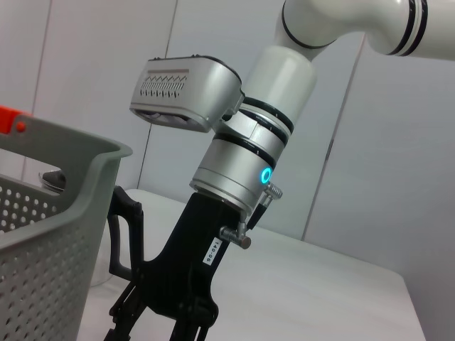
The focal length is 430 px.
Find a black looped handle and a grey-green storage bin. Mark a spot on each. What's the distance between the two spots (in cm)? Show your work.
Black looped handle: pixel (124, 206), depth ≈ 48.8 cm
Grey-green storage bin: pixel (51, 232), depth ≈ 26.7 cm
Gap in the image plane ≈ 0.7 cm
Depth gap = 48.8 − 26.7 = 22.1 cm
Total distance = √(gap in the image plane² + depth gap²) = √(0.7² + 22.1²) = 22.1 cm
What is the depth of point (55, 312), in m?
0.308
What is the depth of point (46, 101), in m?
0.623
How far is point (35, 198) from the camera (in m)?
0.399
